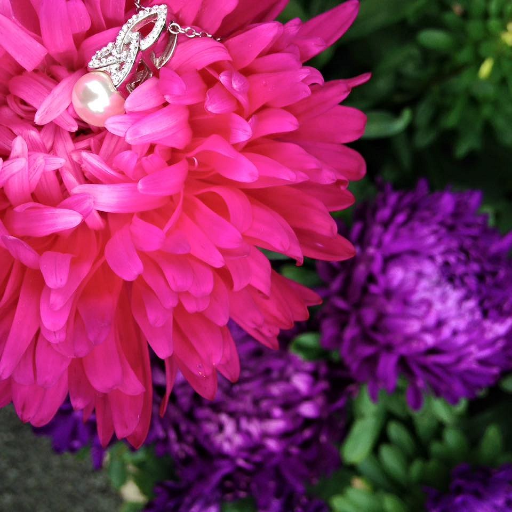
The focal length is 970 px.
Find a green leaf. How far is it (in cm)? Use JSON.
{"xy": [386, 124], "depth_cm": 24.0}
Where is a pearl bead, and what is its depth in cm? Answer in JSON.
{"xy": [96, 98], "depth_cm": 17.4}
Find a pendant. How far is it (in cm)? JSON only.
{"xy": [124, 66], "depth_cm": 17.5}
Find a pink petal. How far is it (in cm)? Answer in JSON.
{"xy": [120, 198], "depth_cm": 17.3}
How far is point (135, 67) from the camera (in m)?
0.178
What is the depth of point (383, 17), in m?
0.239
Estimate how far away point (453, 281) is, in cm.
22.6
